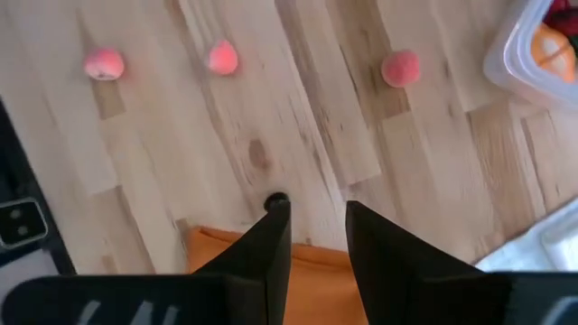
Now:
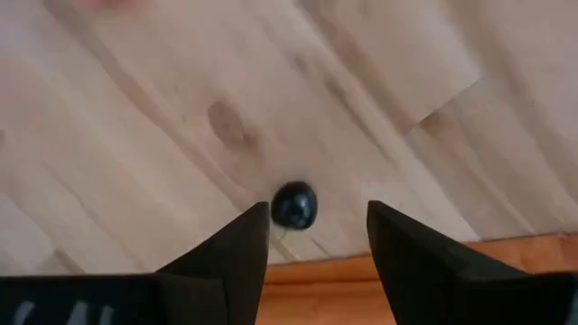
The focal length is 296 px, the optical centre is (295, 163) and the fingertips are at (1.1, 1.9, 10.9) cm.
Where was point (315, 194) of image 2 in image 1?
[289, 202]
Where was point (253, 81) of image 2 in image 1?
[279, 138]
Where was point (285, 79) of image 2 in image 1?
[295, 143]
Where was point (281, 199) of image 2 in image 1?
[271, 200]
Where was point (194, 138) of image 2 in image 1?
[236, 154]
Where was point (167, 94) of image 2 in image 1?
[232, 126]
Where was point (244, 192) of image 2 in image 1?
[251, 190]
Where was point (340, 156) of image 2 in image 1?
[307, 187]
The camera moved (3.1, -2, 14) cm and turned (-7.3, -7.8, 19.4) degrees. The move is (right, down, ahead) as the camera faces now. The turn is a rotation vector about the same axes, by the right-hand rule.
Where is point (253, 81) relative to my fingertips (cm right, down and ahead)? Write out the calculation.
Match in image 1: (279, 138)
Lens distortion: small
Without the rotation = (279, 138) rotated by (7.3, 7.8, -19.4) degrees = (305, 100)
Shift in x = 305 - 253 = 52 px
Pixels from centre = 305 - 295 = 10 px
Depth = (focal length * move right - pixels from centre * move ahead) / shift = (296 * 3.1 - 10 * 14) / 52 = (917.6 - 140) / 52 = 777.6 / 52 = 15.0 cm
Right of the camera = (x - centre x) * depth / focal length = (253 - 295) * 15.0 / 296 = -2.1 cm
Down from the camera = (y - centre y) * depth / focal length = (81 - 163) * 15.0 / 296 = -4.2 cm
Offset = (right, down, depth) - fingertips = (-2.1, -4.2, 15.0) - (1.1, 1.9, 10.9) = (-3.2, -6.1, 4.1) cm
Would closing now pinch that exact spot? no
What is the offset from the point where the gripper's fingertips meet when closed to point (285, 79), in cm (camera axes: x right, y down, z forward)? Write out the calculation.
Match in image 1: (295, 143)
Lens distortion: small
Without the rotation = (295, 143) rotated by (7.3, 7.8, -19.4) degrees = (322, 99)
Shift in x = 322 - 285 = 37 px
Pixels from centre = 322 - 295 = 27 px
Depth = (focal length * move right - pixels from centre * move ahead) / shift = (296 * 3.1 - 27 * 14) / 37 = (917.6 - 378) / 37 = 539.6 / 37 = 14.6 cm
Right of the camera = (x - centre x) * depth / focal length = (285 - 295) * 14.6 / 296 = -0.5 cm
Down from the camera = (y - centre y) * depth / focal length = (79 - 163) * 14.6 / 296 = -4.1 cm
Offset = (right, down, depth) - fingertips = (-0.5, -4.1, 14.6) - (1.1, 1.9, 10.9) = (-1.6, -6.0, 3.7) cm
Would closing now pinch that exact spot? no
